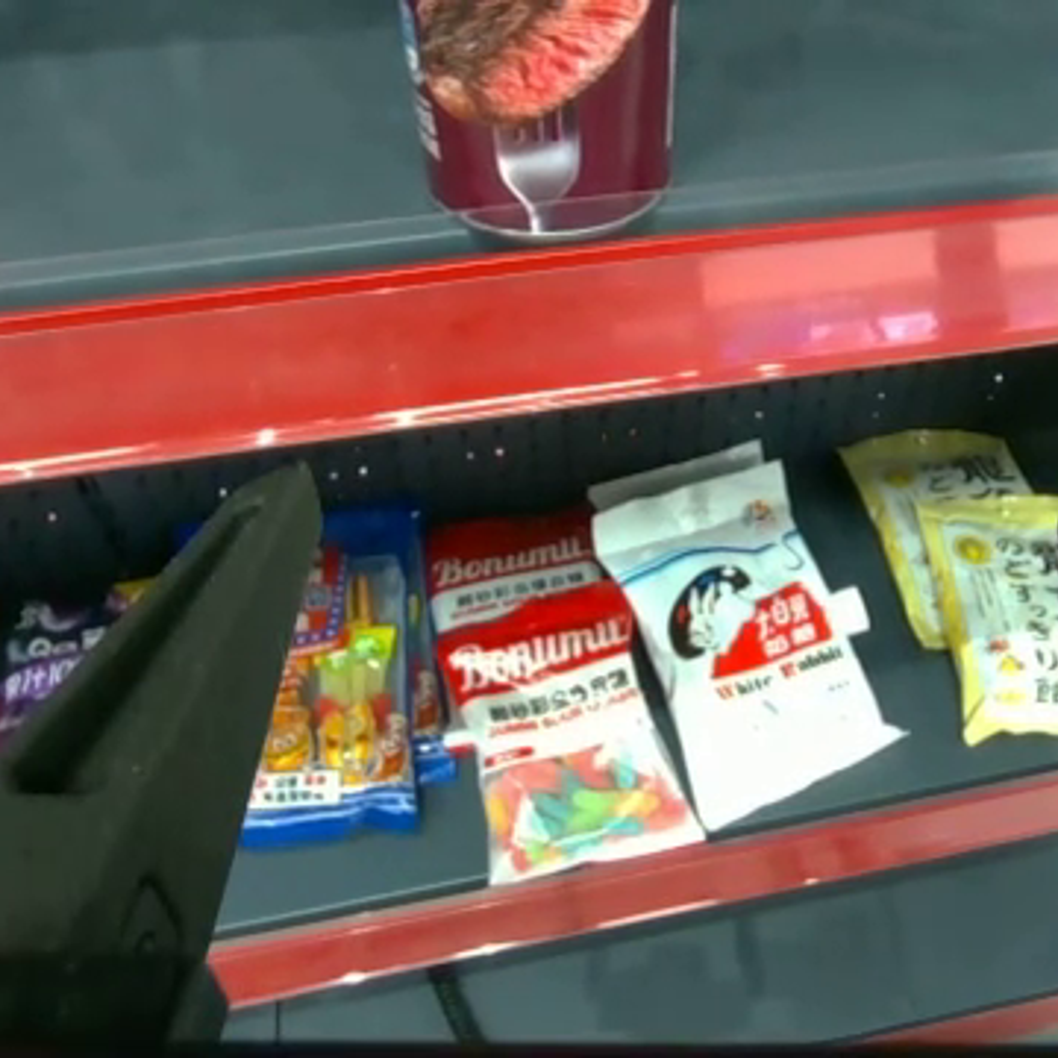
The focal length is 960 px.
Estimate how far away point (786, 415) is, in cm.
74.0
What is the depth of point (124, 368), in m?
0.23
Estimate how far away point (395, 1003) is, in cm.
89.3
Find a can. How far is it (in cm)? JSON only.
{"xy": [545, 77], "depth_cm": 20.4}
